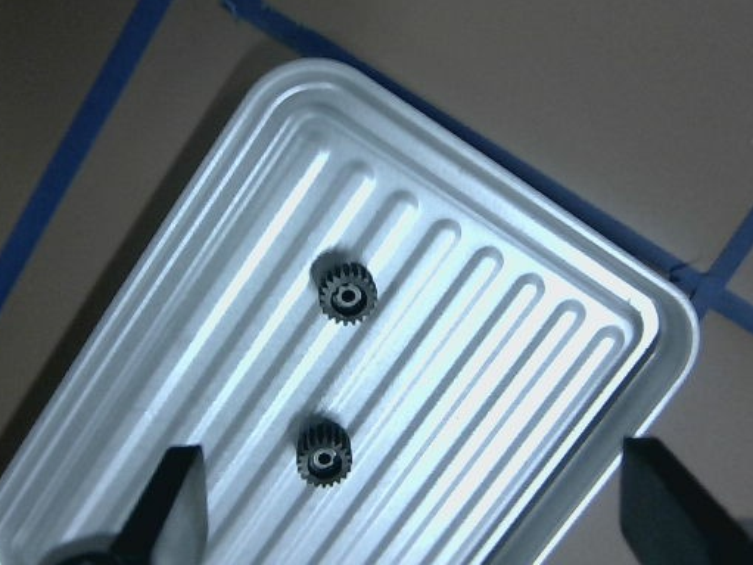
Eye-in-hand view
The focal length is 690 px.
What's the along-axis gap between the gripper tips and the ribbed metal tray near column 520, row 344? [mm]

105 mm.

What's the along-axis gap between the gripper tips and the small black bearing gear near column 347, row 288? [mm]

89 mm.

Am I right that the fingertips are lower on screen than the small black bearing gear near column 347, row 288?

Yes.

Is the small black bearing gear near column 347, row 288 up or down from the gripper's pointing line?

Up.

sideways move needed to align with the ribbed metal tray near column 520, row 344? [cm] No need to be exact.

5 cm right.

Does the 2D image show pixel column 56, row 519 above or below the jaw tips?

Below.

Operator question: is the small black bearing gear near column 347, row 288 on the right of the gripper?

No.

